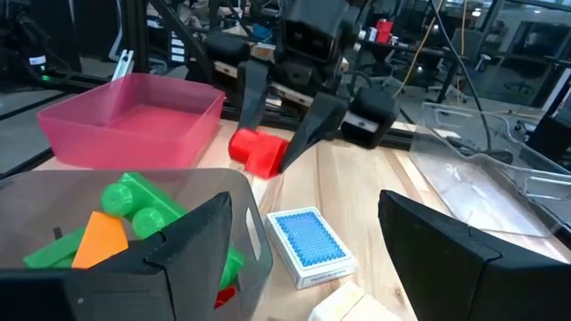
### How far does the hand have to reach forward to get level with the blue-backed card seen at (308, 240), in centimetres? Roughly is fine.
Around 17cm forward.

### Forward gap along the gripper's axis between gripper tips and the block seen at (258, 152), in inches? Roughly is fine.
Roughly 5in.

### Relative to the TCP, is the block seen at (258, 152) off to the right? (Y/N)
N

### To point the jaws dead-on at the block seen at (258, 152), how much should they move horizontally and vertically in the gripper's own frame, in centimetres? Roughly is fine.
You'd move 3cm left and 2cm down.

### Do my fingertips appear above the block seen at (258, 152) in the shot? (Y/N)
N.

